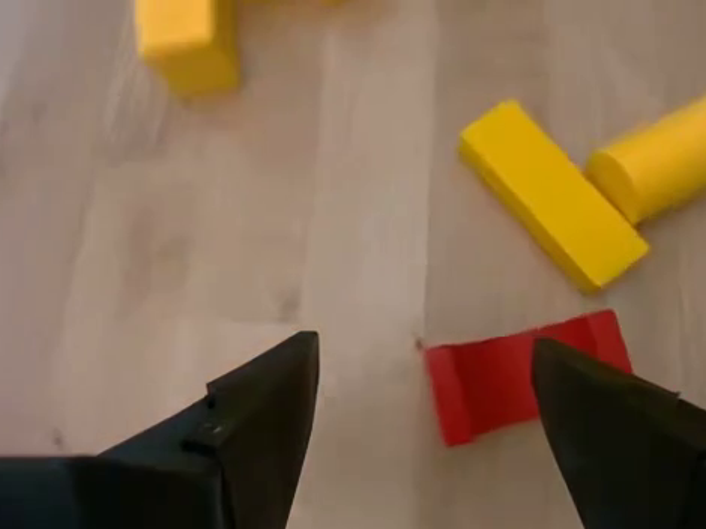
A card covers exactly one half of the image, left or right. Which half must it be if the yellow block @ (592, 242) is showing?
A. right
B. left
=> B. left
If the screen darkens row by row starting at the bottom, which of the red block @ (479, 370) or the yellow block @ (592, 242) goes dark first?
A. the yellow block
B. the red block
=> B. the red block
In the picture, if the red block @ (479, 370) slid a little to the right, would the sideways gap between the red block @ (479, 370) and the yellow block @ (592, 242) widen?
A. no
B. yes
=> A. no
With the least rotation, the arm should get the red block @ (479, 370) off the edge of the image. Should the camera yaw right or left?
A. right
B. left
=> B. left
